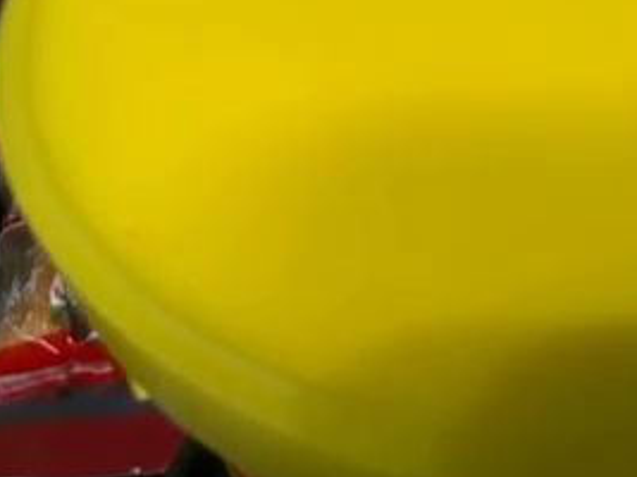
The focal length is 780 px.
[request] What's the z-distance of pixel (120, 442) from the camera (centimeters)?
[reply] ~45.2 cm
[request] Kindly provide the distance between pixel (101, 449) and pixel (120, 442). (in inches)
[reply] ~0.5 in
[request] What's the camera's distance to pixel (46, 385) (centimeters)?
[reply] ~48.5 cm
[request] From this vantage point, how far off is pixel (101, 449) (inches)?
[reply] ~18.0 in
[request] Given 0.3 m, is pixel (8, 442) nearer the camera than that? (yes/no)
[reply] No
